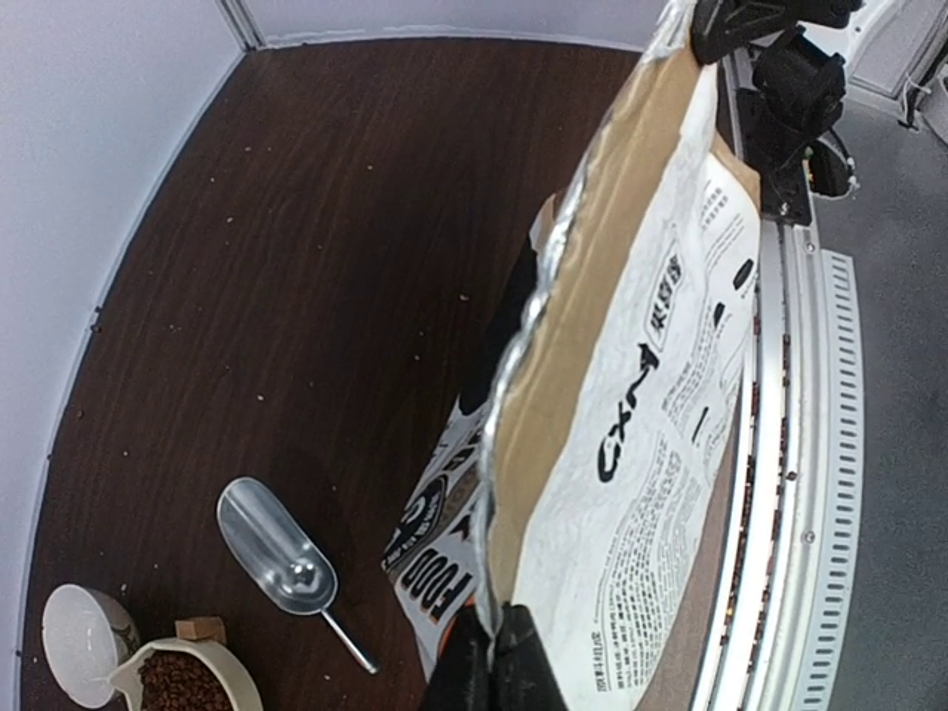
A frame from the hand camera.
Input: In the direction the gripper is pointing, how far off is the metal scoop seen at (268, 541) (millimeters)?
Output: 189 millimeters
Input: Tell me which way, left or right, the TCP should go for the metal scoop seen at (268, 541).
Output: left
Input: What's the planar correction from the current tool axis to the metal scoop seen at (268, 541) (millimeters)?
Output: left: 166 millimeters, down: 168 millimeters
